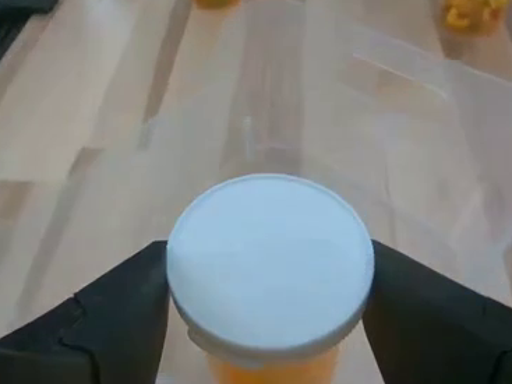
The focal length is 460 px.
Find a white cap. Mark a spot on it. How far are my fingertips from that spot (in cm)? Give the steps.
Where the fingertips would meet: pixel (265, 259), depth ~ 10.9 cm
White cap: pixel (190, 292), depth ~ 9.0 cm
Forward = object depth - fingertip depth = 9.0 - 10.9 = -1.9 cm
Right of the fingertips ~ -1.7 cm
Down from the fingertips ~ 0.3 cm
Total distance = sqrt(forward**2 + right**2 + down**2) = sqrt((-1.9)**2 + (-1.7)**2 + 0.3**2) = 2.6 cm
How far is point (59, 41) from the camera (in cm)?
36.2
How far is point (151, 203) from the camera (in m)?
0.24
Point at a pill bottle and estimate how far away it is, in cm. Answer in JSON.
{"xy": [271, 274], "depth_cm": 9.0}
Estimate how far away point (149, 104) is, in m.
0.29
